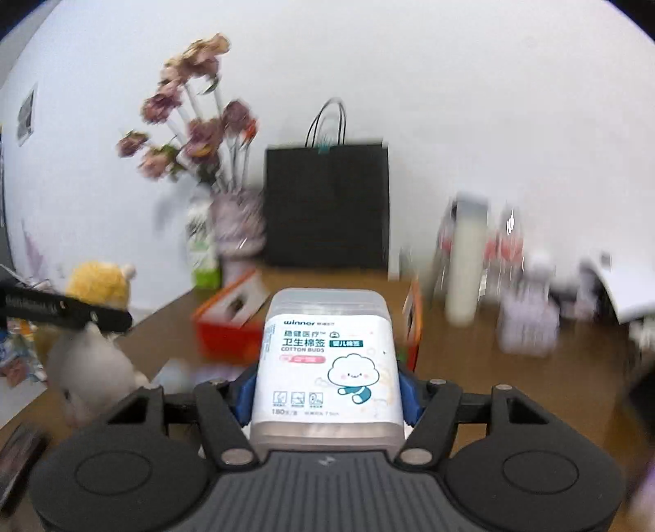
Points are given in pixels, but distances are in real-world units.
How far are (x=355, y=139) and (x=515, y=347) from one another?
523 millimetres

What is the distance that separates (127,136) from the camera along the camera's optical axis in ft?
1.728

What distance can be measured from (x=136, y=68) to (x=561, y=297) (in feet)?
4.543

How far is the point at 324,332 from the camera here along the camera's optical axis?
4.31 inches

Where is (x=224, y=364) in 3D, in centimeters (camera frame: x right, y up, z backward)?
(-15.5, -10.5, -43.0)

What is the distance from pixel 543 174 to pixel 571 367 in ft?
1.332

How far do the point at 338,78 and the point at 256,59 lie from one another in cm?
22.1

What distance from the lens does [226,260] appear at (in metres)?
0.679

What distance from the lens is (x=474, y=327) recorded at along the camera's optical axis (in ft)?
1.688

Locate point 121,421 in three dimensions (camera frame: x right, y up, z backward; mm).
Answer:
(-59, -36, -66)

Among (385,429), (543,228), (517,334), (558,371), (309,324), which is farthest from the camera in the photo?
(543,228)

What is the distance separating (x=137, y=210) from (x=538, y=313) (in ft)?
3.695

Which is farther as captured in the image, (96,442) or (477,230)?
(477,230)

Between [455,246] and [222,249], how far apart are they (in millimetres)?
485

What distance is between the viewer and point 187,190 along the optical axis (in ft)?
2.522

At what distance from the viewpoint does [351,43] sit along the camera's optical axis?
505 millimetres

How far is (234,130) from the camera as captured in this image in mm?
493

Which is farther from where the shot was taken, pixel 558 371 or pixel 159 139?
pixel 159 139

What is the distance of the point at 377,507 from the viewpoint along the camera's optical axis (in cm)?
4.2

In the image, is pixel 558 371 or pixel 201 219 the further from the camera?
pixel 201 219

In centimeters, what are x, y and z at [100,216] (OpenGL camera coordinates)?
(-88.7, 30.3, -91.6)

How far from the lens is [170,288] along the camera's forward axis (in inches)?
36.46

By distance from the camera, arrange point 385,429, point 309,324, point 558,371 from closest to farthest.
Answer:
point 385,429, point 309,324, point 558,371
